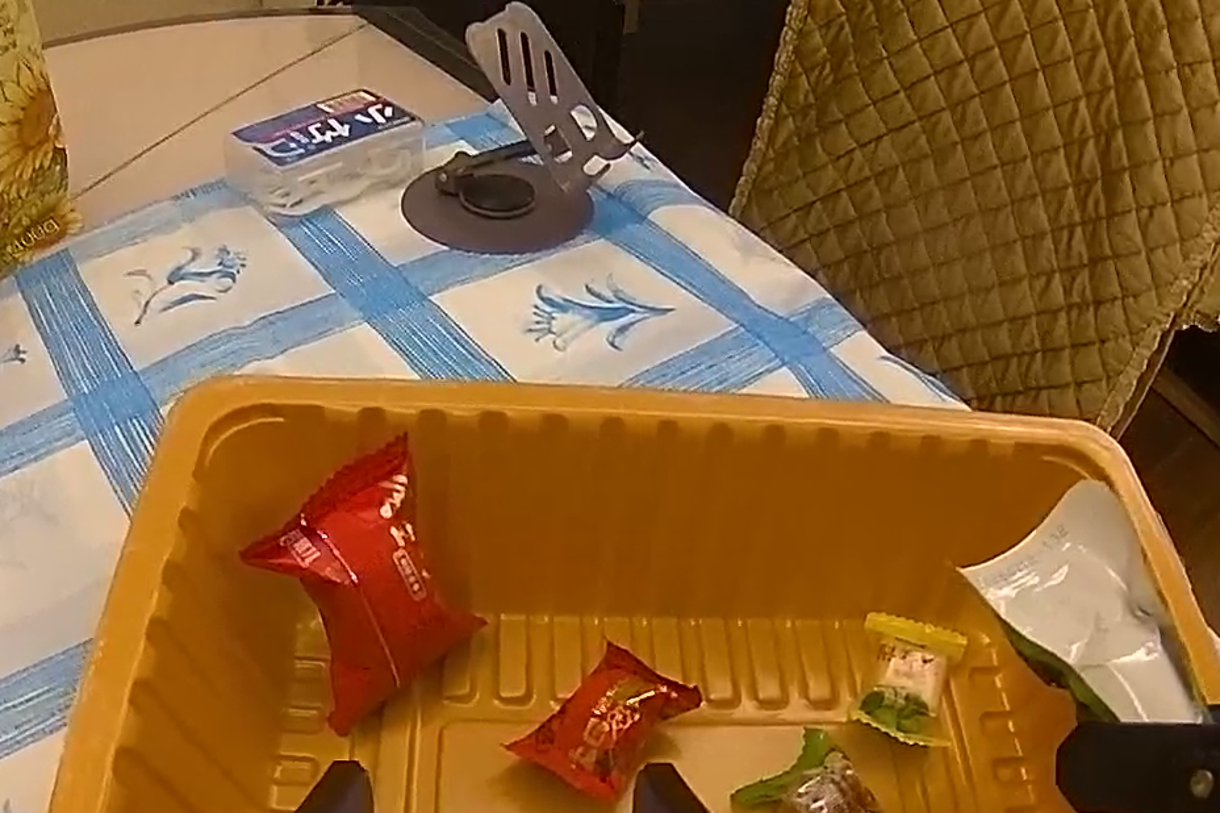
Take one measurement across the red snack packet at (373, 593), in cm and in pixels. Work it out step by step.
Actual size ≈ 5.5 cm
Edge pixels: (318, 489), (416, 674)
Size in the image = sqrt((416 - 318)^2 + (674 - 489)^2) = 209 px
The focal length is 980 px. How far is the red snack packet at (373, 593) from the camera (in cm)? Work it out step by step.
Depth = focal length * actual size / size in the image = 980 * 5.5 / 209 = 25.8 cm
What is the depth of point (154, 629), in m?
0.206
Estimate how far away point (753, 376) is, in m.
0.360
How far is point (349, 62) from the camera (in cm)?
55.2
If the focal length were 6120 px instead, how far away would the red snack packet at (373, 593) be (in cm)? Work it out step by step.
Depth = focal length * actual size / size in the image = 6120 * 5.5 / 209 = 161.1 cm
